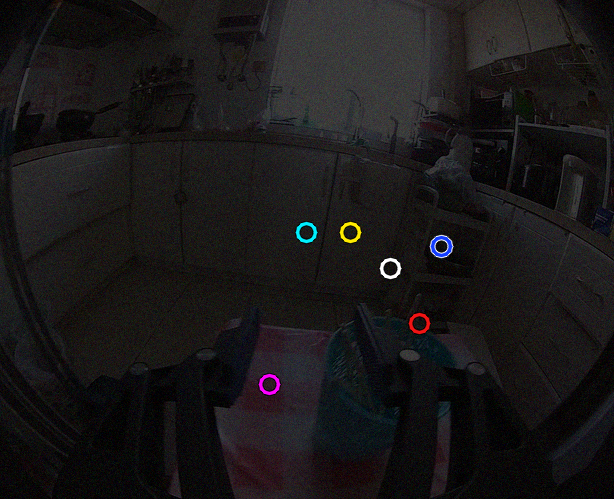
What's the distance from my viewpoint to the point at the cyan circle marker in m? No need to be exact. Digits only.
1.12

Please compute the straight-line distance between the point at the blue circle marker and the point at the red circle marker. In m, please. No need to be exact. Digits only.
0.39

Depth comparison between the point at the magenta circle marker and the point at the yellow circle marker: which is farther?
point at the yellow circle marker

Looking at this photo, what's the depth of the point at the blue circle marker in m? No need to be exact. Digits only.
1.03

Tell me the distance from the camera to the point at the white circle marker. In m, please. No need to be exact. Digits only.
1.18

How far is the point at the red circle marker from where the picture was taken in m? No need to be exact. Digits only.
1.00

